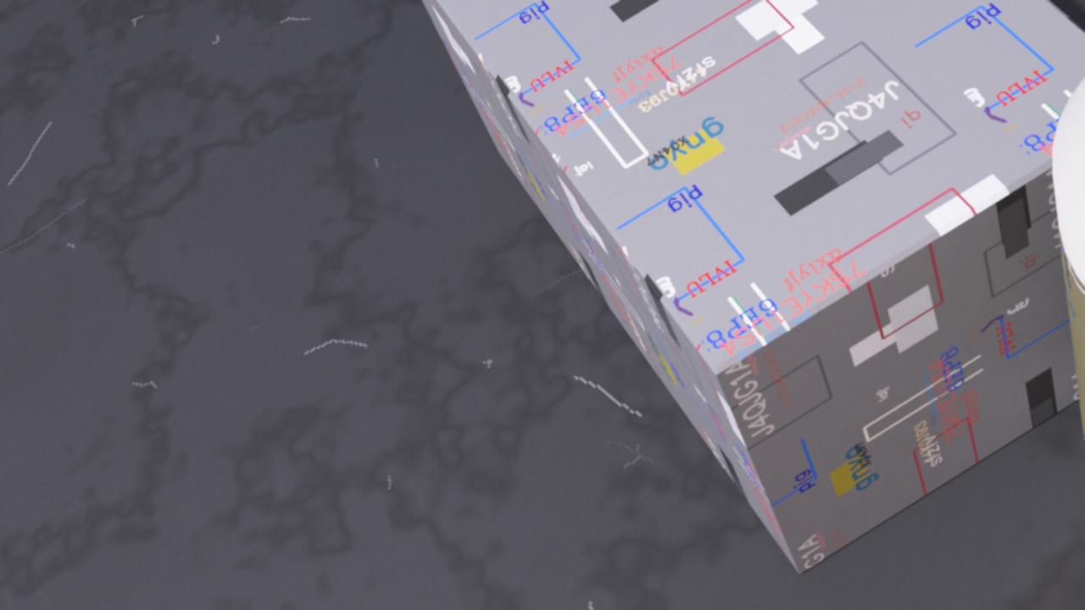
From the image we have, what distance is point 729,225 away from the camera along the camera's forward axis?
0.866ft

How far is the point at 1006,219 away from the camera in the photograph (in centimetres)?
25.6

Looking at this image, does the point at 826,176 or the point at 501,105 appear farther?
the point at 501,105

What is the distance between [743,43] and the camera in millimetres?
286

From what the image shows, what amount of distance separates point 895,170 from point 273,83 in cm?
20.3

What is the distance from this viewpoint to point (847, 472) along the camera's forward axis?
0.931 ft

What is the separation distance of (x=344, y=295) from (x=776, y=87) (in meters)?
0.13

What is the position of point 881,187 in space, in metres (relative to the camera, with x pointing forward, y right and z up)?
(0.259, 0.052, 0.018)

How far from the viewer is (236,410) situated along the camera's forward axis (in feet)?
1.19

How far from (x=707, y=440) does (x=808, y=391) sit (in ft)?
0.18

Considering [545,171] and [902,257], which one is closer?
[902,257]

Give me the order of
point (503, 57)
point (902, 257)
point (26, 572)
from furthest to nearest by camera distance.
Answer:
point (26, 572), point (503, 57), point (902, 257)

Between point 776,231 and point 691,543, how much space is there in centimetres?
7.4

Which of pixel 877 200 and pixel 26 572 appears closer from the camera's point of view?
pixel 877 200

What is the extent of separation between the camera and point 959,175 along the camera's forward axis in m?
0.26

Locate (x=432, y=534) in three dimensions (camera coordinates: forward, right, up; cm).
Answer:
(32.9, -2.1, -4.4)

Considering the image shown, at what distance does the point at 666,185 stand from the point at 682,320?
0.03 metres

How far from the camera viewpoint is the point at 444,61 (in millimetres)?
406

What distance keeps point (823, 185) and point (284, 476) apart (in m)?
0.14

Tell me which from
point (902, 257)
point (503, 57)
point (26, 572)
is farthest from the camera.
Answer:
point (26, 572)

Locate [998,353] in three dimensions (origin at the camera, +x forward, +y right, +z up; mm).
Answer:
(280, 75, -8)

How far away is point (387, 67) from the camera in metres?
0.41

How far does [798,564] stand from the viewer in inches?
11.68
